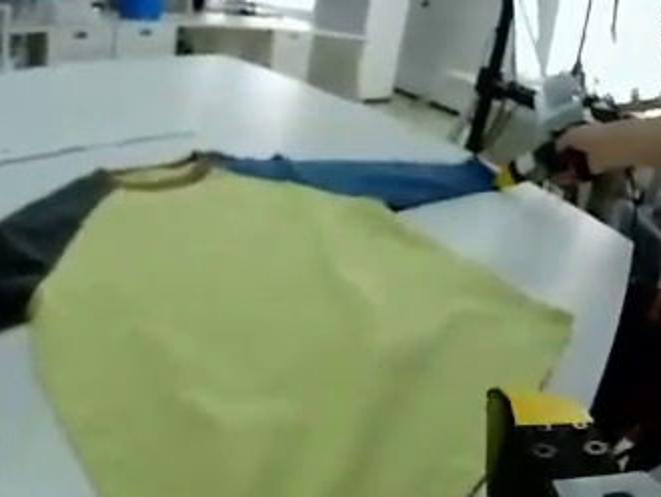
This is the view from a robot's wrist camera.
What is the depth value of the spot at (61, 431) (centimeters)? Format: JSON
=> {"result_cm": 17.0}
Is the spot at (115, 91) more remote from the camera than the spot at (251, 67)? Format: JSON
=> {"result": false}
Say which is more distant from the camera: the spot at (123, 479) or the spot at (177, 263). Format: JSON
=> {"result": "spot at (177, 263)"}
